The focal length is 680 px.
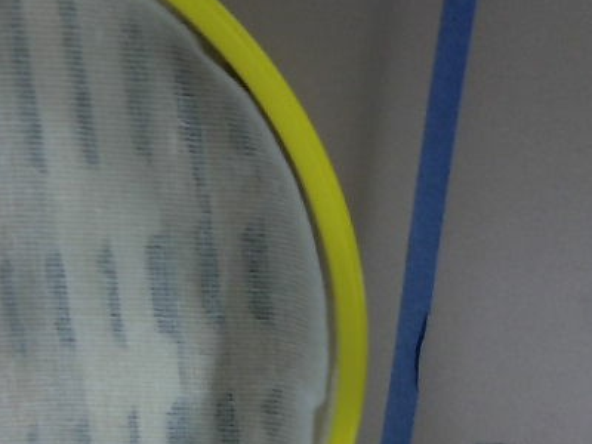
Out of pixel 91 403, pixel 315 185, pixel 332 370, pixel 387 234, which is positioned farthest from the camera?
pixel 387 234

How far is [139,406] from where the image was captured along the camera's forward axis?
0.194 m

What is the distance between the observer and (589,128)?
8.50 inches

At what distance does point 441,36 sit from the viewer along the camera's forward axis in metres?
0.208

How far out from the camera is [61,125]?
0.589ft

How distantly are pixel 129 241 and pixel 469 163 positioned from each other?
0.106 metres

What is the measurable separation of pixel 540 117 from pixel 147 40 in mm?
121

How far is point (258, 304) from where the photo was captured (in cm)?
18.7

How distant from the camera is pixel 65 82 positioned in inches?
6.98

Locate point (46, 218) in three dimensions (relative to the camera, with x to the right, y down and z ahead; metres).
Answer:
(-0.068, -0.001, 0.183)

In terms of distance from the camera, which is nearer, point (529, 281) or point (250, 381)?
point (250, 381)

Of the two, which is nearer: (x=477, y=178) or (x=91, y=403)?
(x=91, y=403)

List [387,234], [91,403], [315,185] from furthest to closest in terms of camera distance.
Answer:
[387,234]
[91,403]
[315,185]

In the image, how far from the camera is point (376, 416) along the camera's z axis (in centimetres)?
22.4

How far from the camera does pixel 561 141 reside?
21.6cm

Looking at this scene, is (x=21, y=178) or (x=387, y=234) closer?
(x=21, y=178)

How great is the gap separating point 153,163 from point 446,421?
0.127 meters

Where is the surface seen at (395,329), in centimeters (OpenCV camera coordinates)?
(3.2, 3.4, 22.0)

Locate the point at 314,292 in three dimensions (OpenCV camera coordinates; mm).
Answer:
(5, 18, 178)

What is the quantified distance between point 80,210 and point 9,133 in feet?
0.090

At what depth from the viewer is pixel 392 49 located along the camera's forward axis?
20.7 cm

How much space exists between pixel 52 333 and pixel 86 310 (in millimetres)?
12

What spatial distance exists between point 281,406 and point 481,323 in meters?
0.074
